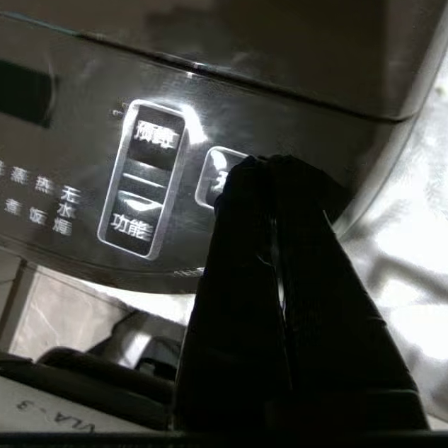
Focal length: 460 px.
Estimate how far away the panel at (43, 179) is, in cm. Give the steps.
Actual size ≈ 8.4 cm
Endpoints: (21, 255), (84, 39)
Size in the image = √((84 - 21)² + (255 - 39)²) = 225 px
Distance from the camera = focal length · actual size / size in the image = 460 · 8.4 / 225 = 17.2 cm
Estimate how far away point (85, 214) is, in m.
0.164
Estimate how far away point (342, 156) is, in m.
0.143
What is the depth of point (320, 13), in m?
0.142
